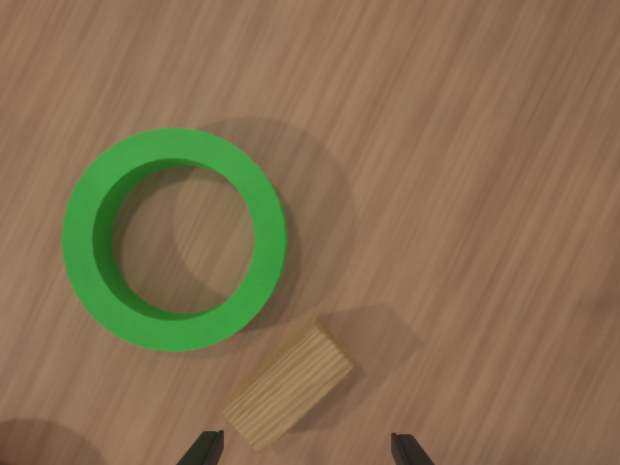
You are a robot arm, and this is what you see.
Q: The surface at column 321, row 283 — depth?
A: 266 millimetres
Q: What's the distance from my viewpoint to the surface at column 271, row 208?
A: 242 millimetres
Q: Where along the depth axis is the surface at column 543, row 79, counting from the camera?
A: 266 millimetres
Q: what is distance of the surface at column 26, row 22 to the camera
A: 268 millimetres
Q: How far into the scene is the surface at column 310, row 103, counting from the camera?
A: 267 millimetres
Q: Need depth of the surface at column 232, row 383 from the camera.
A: 265 millimetres
